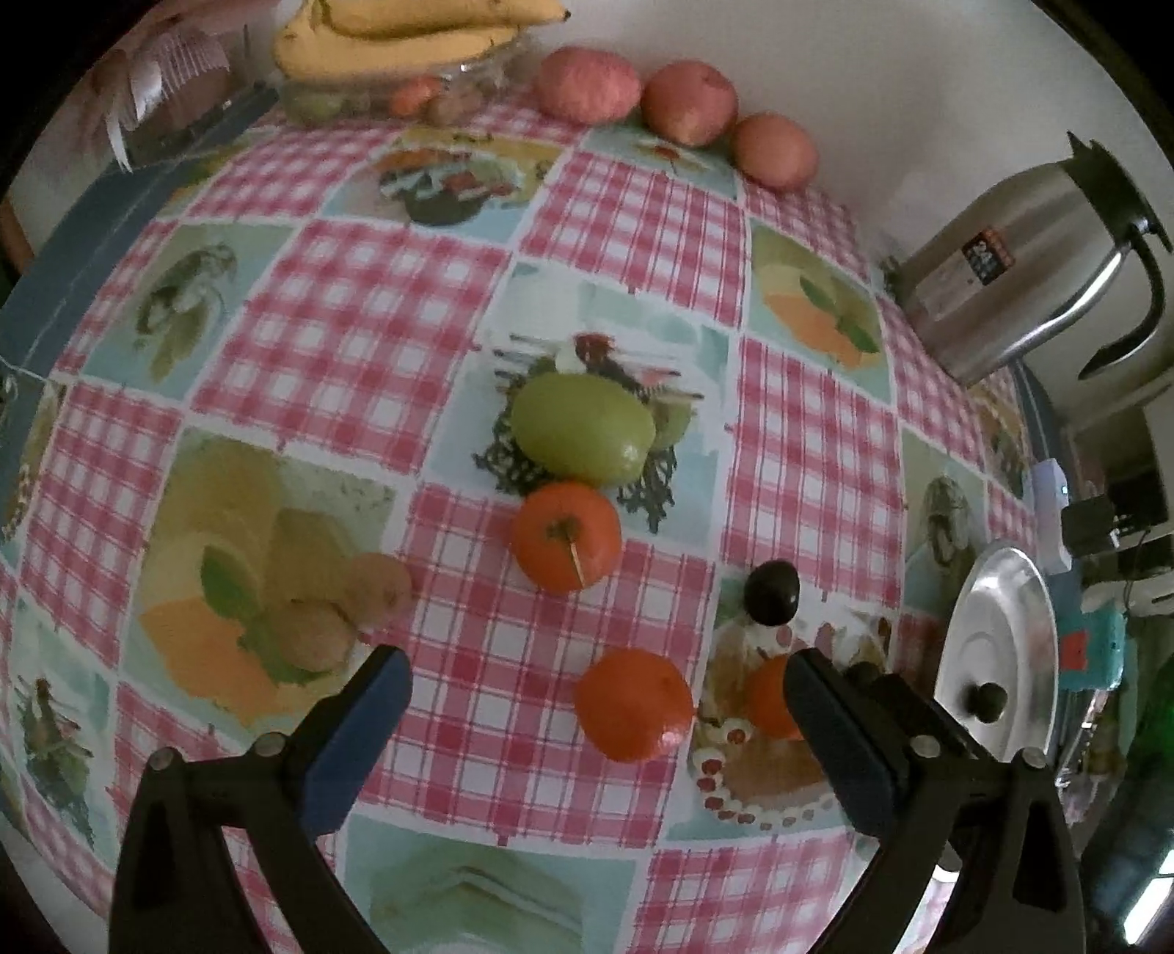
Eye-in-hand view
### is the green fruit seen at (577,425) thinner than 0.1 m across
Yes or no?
Yes

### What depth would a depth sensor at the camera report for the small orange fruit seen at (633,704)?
Roughly 0.130 m

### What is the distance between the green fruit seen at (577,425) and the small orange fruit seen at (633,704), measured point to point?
Roughly 0.090 m

